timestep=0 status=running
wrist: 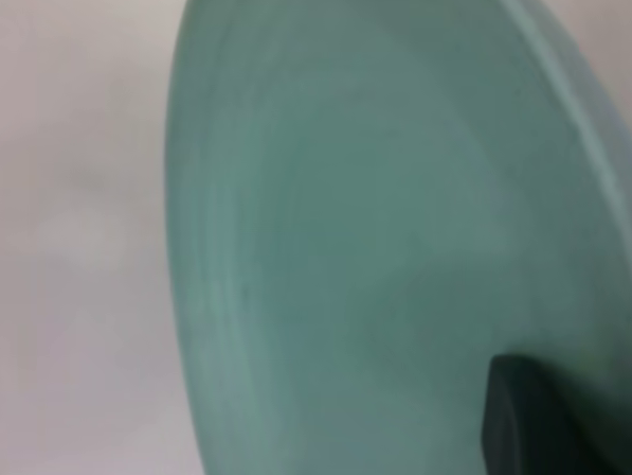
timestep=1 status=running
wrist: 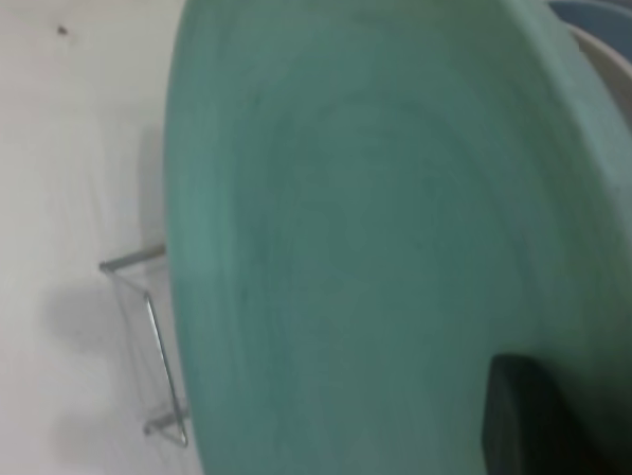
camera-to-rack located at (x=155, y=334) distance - 33.6cm
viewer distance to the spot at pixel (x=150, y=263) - 33.9cm
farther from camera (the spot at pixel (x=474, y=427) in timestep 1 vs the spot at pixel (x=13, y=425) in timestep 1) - The spot at pixel (x=13, y=425) in timestep 1
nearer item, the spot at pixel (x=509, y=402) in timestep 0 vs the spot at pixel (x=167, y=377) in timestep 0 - The spot at pixel (x=509, y=402) in timestep 0
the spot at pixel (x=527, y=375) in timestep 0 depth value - 11.4cm
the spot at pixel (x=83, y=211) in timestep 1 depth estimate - 32.8cm
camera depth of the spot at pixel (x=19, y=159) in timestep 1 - 31.8cm
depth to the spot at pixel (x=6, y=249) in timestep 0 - 35.8cm
